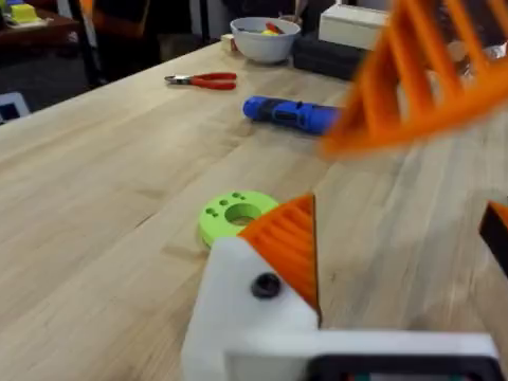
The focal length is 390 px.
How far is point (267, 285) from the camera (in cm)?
13.3
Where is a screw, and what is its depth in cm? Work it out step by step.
Location: (266, 286)
Edge pixels: (251, 286), (280, 286)
Size in pixels = 280 - 251 = 29 px
Actual size ≈ 1.0 cm
Distance = focal length × actual size / size in pixels = 390 × 1.0 / 29 = 13.4 cm
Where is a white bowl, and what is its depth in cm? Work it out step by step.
Location: (264, 48)
Edge pixels: (235, 40), (293, 40)
Size in pixels = 293 - 235 = 58 px
Actual size ≈ 12.0 cm
Distance = focal length × actual size / size in pixels = 390 × 12.0 / 58 = 80.7 cm
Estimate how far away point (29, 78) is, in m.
2.744
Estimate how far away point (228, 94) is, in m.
0.694
